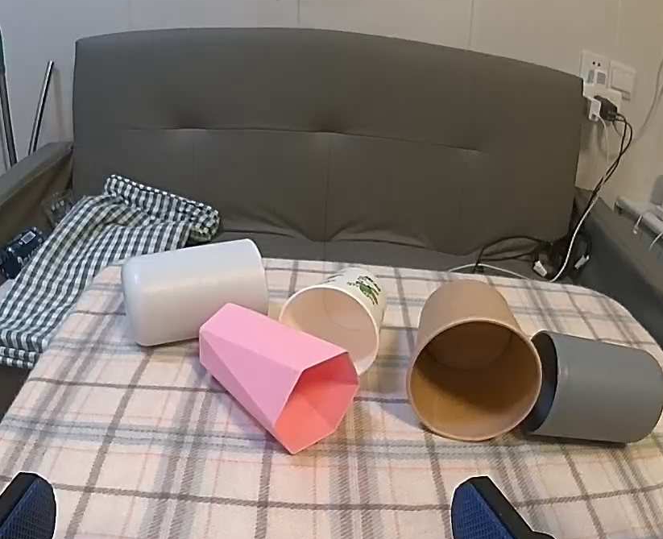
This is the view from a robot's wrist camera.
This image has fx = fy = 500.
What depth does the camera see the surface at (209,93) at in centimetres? 97.3
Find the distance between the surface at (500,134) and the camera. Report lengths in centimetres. 99.7
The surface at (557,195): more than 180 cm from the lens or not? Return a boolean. false
